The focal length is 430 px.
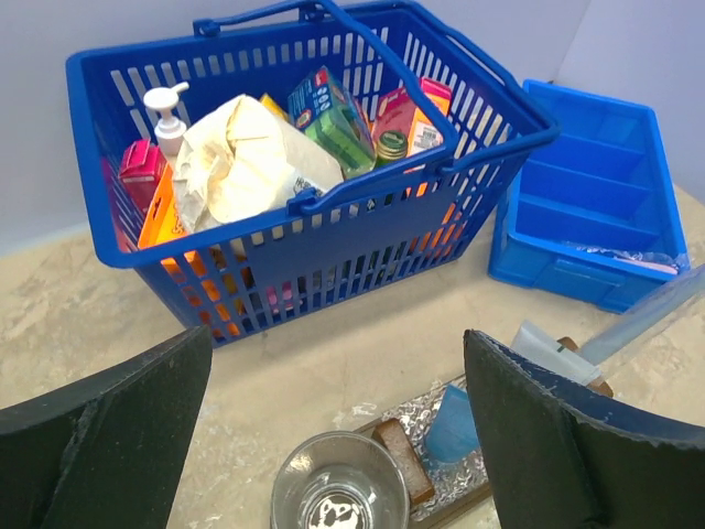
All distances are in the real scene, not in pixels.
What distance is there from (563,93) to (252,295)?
0.56 m

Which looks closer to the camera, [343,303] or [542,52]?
[343,303]

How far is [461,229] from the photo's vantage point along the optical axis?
1.559ft

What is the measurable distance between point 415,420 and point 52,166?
0.49 meters

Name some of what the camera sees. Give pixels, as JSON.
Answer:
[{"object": "glass", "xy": [340, 485]}]

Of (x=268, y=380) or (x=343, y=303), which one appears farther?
(x=343, y=303)

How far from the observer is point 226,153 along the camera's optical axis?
0.32 metres

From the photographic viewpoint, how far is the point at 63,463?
73 millimetres

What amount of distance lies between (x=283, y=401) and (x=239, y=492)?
8.7 centimetres

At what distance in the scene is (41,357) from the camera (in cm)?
43.2

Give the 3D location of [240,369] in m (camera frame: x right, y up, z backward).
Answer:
(-0.122, -0.104, -0.439)

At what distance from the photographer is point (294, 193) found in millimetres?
315

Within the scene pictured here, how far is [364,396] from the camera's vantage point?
0.43 m

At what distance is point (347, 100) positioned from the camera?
489 mm

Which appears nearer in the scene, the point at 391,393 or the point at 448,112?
the point at 391,393

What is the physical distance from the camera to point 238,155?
311 millimetres

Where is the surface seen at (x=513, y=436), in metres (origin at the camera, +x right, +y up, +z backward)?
(0.037, -0.040, -0.101)

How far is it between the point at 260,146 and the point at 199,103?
0.23 meters
